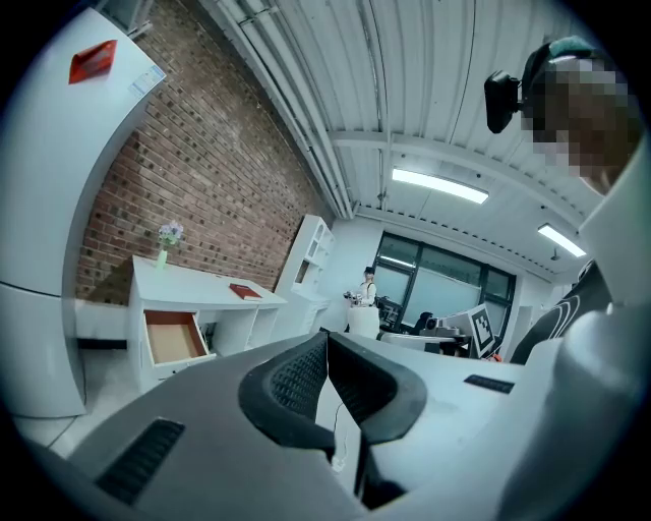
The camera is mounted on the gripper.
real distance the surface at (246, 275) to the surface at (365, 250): 246 cm.
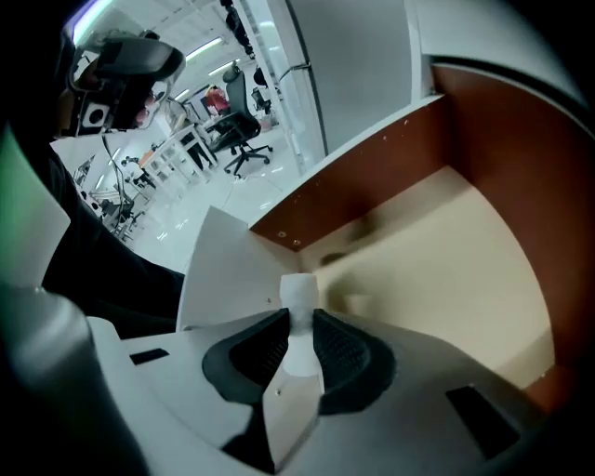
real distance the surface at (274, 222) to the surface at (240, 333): 13 cm.
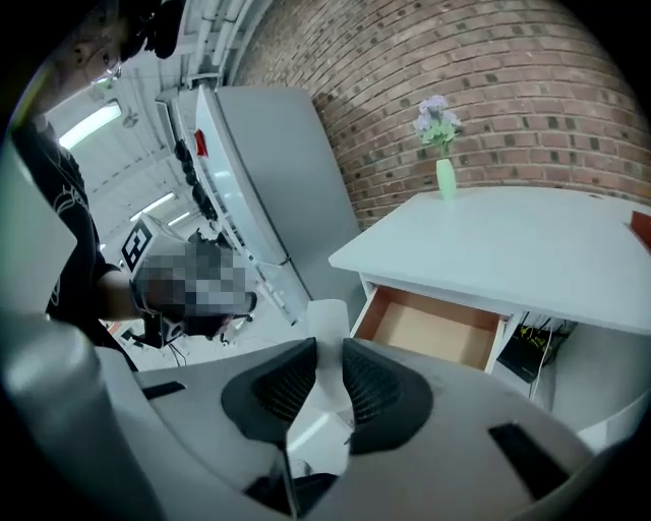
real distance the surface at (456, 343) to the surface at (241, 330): 162 cm.
